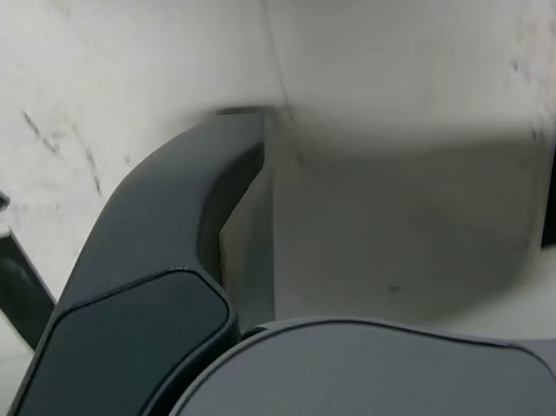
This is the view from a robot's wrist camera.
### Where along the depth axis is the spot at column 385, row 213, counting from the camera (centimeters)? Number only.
15.5

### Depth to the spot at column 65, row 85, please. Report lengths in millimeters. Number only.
121

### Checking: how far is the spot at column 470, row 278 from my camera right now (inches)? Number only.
6.9

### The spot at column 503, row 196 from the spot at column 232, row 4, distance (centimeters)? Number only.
10.1

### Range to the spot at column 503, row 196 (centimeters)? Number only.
15.8

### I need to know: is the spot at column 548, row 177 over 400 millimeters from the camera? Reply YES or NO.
NO.

